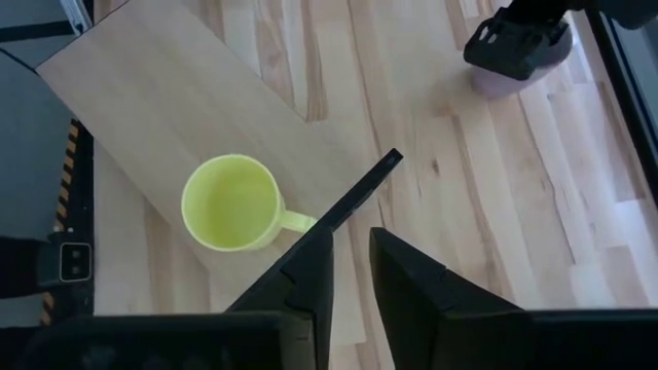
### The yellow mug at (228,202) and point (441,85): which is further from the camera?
point (441,85)

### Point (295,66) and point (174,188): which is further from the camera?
point (295,66)

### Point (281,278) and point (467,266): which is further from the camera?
point (467,266)

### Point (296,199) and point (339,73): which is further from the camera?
point (339,73)

